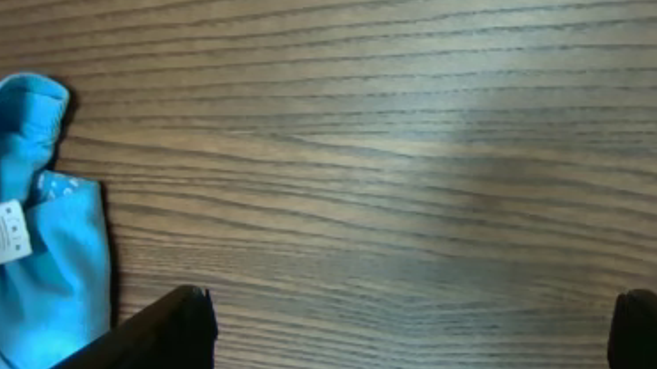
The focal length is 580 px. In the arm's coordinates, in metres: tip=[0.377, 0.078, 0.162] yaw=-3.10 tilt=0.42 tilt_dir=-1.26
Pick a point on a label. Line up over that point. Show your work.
Label: pixel (4, 236)
Spot straight below the gripper: (456, 173)
Offset right in the image ≈ -0.215 m
Offset up in the image ≈ -0.033 m
Image right, in the arm's axes = (cos(yaw), sin(yaw)) = (cos(-3.10), sin(-3.10)) = (-0.999, -0.042)
Image up, in the arm's axes = (-sin(yaw), cos(yaw)) = (0.042, -0.999)
Move = offset right × image right + offset up × image up = -0.215 × (-0.999, -0.042) + (-0.033) × (0.042, -0.999) = (0.213, 0.042) m
Target = tip + move = (0.377, 0.078) + (0.213, 0.042) = (0.590, 0.120) m
Distance to move = √(0.213² + 0.042²) = 0.217 m
Already lined up (within 0.02 m)? 0.217 ≥ 0.02, so no
